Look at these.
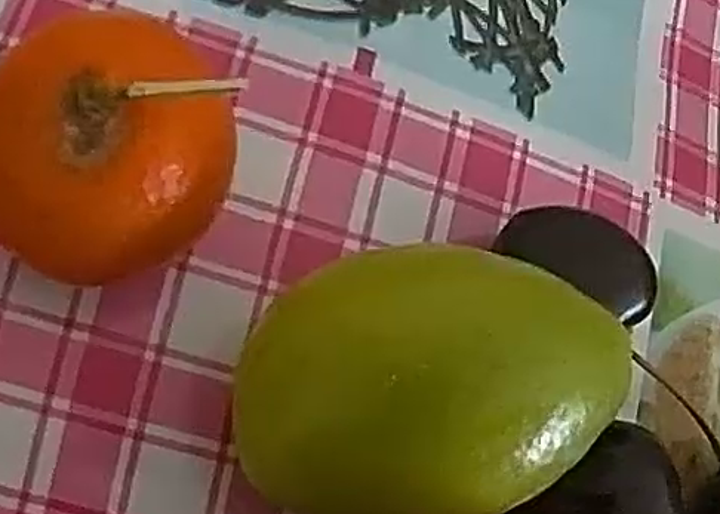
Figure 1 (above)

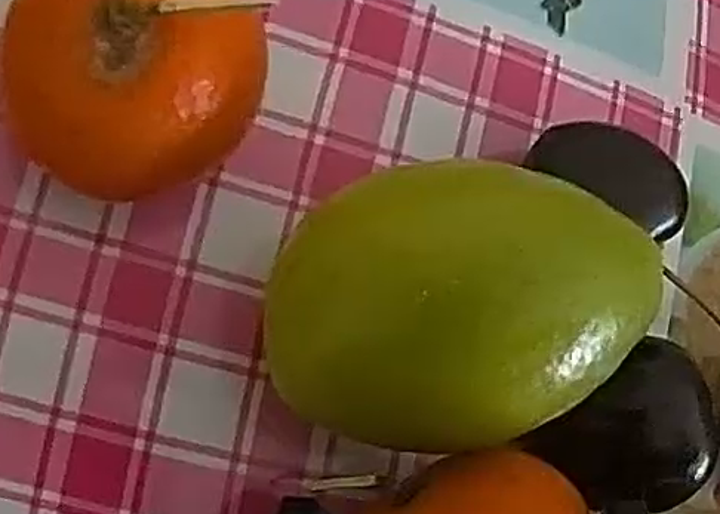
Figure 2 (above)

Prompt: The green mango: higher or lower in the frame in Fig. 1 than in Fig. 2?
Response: lower

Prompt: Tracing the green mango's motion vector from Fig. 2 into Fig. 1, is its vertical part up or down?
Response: down

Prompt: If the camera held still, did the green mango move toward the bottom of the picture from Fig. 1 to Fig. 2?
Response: no

